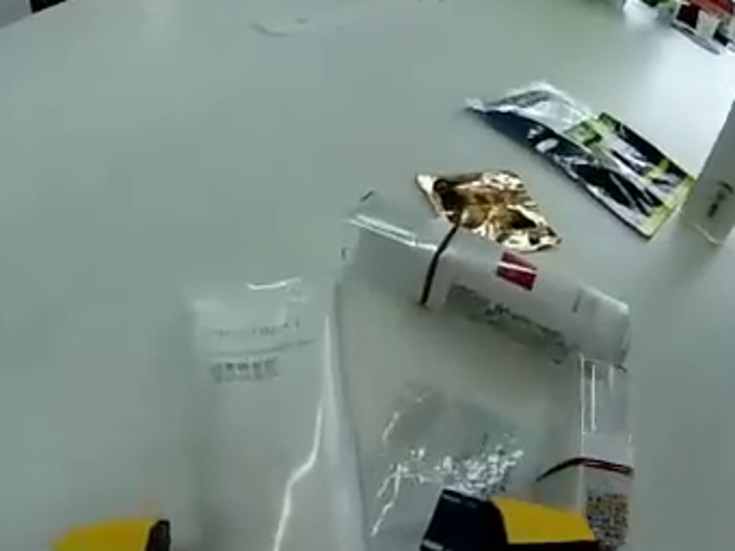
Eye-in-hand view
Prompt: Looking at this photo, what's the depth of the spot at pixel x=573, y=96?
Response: 36.0 centimeters

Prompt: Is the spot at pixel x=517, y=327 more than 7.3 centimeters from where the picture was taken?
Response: Yes

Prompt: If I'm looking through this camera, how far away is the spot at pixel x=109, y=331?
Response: 16.5 centimeters

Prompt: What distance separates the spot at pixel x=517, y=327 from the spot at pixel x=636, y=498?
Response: 8.4 centimeters

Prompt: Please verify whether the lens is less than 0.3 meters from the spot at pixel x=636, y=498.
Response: Yes

